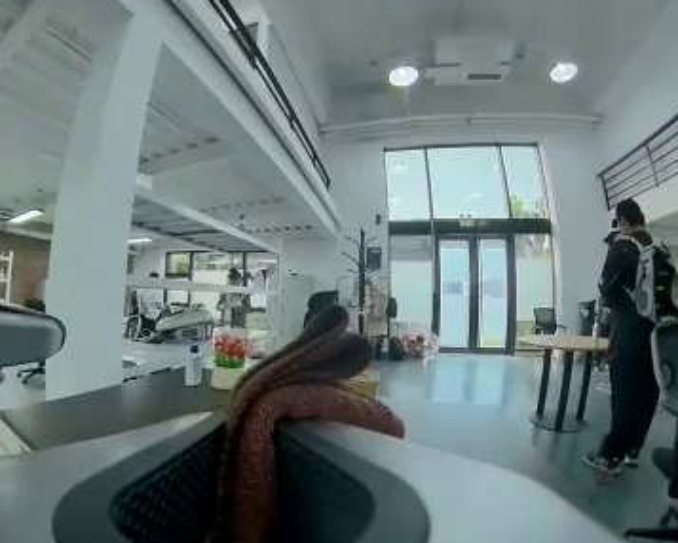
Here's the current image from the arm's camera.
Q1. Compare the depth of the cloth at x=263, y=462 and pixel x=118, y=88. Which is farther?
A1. pixel x=118, y=88

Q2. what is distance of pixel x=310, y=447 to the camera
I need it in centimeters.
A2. 7.8 cm

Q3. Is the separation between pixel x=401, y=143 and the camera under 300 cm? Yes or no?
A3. no

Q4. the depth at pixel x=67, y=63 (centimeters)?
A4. 112.2 cm

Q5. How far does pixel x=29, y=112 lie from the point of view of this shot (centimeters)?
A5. 135.3 cm

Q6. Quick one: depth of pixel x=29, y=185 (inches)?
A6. 97.2 in

